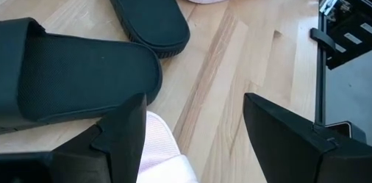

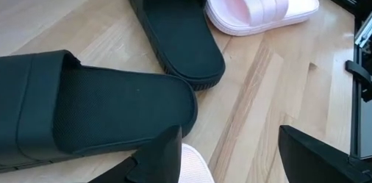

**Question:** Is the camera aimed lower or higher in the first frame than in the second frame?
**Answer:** Lower

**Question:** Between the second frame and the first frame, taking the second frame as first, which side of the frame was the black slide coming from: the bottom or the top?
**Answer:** The bottom

